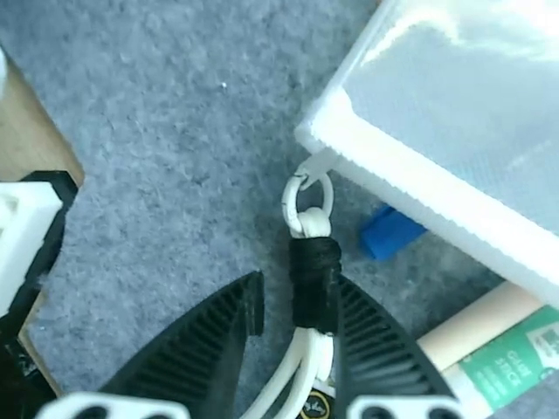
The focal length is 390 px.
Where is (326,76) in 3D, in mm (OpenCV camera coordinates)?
(13, -46, 136)

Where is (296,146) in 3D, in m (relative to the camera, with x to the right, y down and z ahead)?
(0.002, -0.022, 0.138)

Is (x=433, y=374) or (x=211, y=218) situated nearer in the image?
(x=433, y=374)

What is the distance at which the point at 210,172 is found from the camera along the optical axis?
139 millimetres

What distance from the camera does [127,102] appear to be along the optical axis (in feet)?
0.450

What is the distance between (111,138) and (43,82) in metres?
0.030

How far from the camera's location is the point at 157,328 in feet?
0.475

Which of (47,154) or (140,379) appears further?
(47,154)

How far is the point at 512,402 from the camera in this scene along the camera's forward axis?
0.142 m

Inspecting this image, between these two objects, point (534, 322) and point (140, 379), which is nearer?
point (140, 379)

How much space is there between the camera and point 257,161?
0.454 ft

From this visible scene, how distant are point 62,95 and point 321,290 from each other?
0.364ft

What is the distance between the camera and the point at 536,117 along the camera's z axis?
134 mm

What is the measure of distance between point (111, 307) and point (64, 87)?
3.13 inches

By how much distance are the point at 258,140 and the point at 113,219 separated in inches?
2.33

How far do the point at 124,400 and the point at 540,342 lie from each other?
120 millimetres

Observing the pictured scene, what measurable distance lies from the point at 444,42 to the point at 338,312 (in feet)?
0.317

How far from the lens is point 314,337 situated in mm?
128

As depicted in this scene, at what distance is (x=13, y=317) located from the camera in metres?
0.142

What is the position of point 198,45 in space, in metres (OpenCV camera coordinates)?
(-0.031, -0.056, 0.136)

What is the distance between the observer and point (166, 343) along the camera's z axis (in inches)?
3.63
